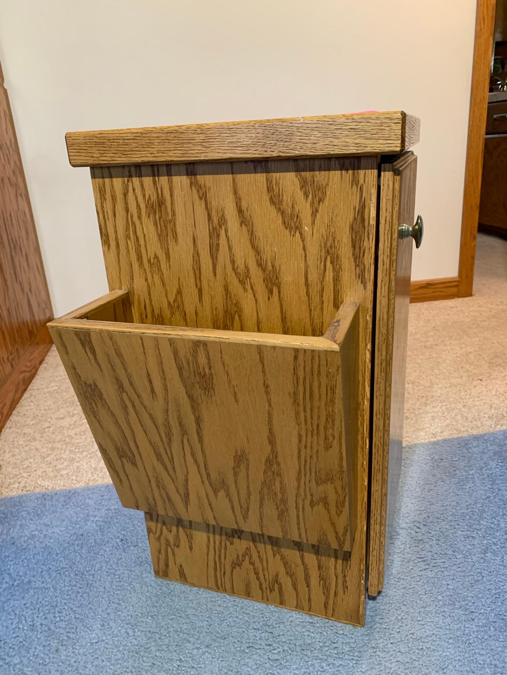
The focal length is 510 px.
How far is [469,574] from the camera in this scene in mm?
806

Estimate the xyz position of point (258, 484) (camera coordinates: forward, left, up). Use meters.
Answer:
(0.62, -0.01, -0.18)

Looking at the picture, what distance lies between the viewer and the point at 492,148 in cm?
289

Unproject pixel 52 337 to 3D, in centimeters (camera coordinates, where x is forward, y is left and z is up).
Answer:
(56, 22, 0)

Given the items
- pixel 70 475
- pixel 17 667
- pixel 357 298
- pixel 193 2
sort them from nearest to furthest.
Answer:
pixel 357 298 < pixel 17 667 < pixel 70 475 < pixel 193 2

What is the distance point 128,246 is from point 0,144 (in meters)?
1.16

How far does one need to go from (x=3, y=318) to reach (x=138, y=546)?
0.83 metres

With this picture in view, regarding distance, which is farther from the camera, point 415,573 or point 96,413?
point 415,573

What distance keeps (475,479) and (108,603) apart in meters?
0.73

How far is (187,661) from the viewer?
69cm

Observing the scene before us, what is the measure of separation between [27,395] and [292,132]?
1.28 m

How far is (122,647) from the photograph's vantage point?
72 centimetres

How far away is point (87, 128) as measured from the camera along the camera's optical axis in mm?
1682

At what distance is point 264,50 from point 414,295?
3.47ft

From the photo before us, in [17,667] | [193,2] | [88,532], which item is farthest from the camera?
[193,2]

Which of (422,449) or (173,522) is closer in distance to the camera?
(173,522)

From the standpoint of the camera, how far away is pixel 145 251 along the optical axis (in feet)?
2.15

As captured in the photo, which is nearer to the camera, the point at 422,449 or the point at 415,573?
the point at 415,573

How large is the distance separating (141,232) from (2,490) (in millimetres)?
753

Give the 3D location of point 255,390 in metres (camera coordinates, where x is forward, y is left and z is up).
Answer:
(0.54, 0.00, -0.06)

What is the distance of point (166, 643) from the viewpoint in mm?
721

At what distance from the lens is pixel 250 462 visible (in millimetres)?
606

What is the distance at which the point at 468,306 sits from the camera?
1980 millimetres
